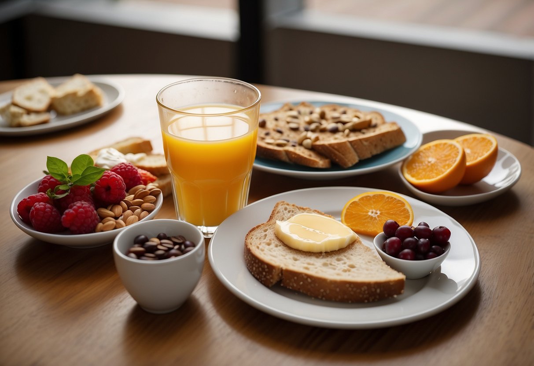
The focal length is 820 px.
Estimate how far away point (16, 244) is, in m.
0.703
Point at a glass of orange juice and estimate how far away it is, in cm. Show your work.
Pixel: (208, 146)
Opposite edges: (208, 236), (210, 77)
Apparent size = √((210 - 208)² + (236 - 77)²) = 159 px
Real size ≈ 13.9 cm
Distance from the camera = focal length · real size / apparent size = 820 · 13.9 / 159 = 71.7 cm
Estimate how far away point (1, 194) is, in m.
0.793
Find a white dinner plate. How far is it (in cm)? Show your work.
Pixel: (344, 312)
Opposite edges: (210, 255), (474, 280)
Apparent size = √((474 - 210)² + (280 - 255)²) = 265 px
Real size ≈ 20.5 cm
Distance from the camera = focal length · real size / apparent size = 820 · 20.5 / 265 = 63.4 cm
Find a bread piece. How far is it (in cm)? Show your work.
Pixel: (319, 268)
Opposite edges: (245, 243), (403, 290)
Apparent size = √((403 - 245)² + (290 - 243)²) = 165 px
Real size ≈ 12.7 cm
Distance from the camera = focal length · real size / apparent size = 820 · 12.7 / 165 = 63.1 cm
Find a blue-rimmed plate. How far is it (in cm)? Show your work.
Pixel: (358, 166)
Opposite edges: (254, 163), (421, 139)
Apparent size = √((421 - 254)² + (163 - 139)²) = 169 px
Real size ≈ 16.9 cm
Distance from the camera = focal length · real size / apparent size = 820 · 16.9 / 169 = 82.0 cm
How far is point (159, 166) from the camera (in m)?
0.797
